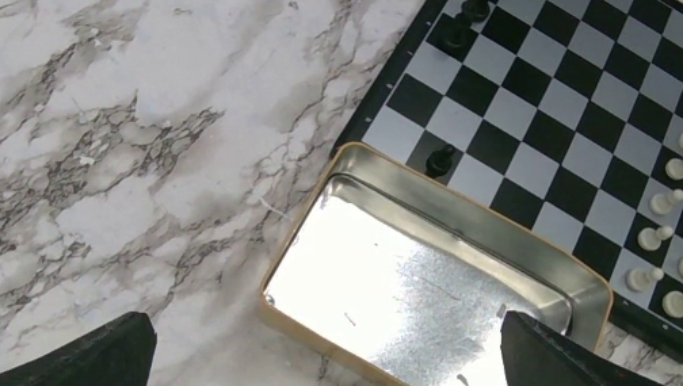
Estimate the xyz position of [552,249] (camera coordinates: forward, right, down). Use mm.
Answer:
(359, 131, 36)

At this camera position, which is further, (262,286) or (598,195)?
(598,195)

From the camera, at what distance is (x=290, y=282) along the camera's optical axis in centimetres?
36.5

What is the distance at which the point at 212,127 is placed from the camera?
15.67 inches

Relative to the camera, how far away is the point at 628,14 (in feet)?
1.573

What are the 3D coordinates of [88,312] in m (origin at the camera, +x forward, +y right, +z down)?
(0.341, -0.148, 0.070)

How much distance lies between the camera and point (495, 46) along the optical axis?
1.452 feet

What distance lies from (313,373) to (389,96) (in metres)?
0.192

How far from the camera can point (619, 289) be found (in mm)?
388

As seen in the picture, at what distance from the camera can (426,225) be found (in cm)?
39.2

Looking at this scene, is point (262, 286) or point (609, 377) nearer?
point (609, 377)

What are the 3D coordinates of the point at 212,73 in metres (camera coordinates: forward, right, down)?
(0.413, -0.088, -0.081)

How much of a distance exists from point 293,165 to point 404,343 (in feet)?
0.452

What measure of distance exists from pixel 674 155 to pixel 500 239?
6.65 inches

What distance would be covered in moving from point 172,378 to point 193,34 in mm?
235

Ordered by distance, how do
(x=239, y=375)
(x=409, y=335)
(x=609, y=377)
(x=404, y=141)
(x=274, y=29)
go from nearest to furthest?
(x=609, y=377)
(x=239, y=375)
(x=409, y=335)
(x=404, y=141)
(x=274, y=29)

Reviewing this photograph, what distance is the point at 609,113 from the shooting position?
0.439 metres

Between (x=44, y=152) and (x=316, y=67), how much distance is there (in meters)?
0.189

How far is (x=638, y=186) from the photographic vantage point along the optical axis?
420 mm

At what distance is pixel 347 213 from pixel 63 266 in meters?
0.177

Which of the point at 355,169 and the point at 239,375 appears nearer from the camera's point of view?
the point at 239,375

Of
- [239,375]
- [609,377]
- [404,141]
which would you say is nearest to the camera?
[609,377]

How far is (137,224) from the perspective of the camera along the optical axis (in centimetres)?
36.5
